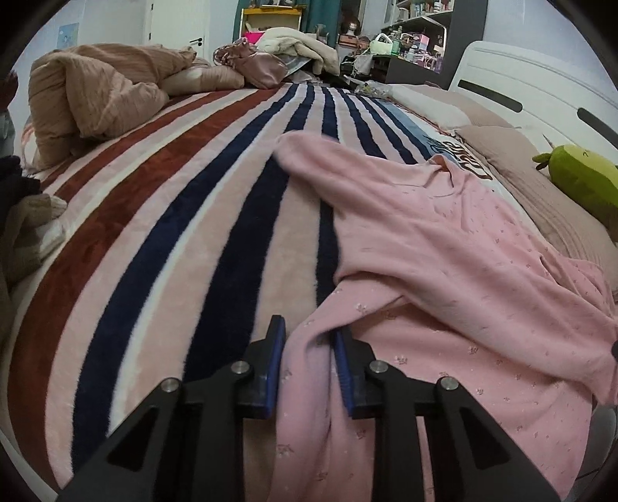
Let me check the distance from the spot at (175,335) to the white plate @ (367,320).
no white plate in this image
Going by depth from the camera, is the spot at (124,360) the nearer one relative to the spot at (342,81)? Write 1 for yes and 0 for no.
1
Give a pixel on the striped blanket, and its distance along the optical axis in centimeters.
(174,216), 18.2 centimeters
